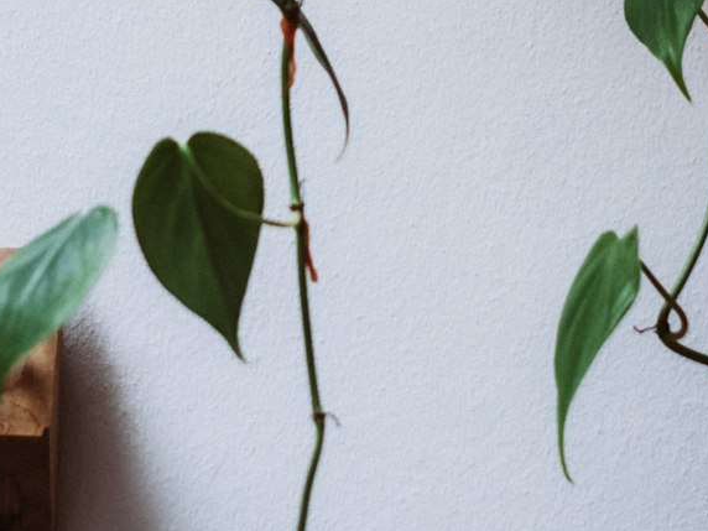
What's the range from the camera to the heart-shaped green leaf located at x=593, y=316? About 66.8 centimeters from the camera.
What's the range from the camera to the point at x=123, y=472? About 76.2 centimeters from the camera.
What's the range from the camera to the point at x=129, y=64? About 77.1 centimeters from the camera.
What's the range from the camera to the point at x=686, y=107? About 76.4 centimeters from the camera.
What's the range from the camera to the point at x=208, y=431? About 76.4 centimeters from the camera.
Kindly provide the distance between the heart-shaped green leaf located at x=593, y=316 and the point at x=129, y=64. Best guess: 18.2 centimeters.
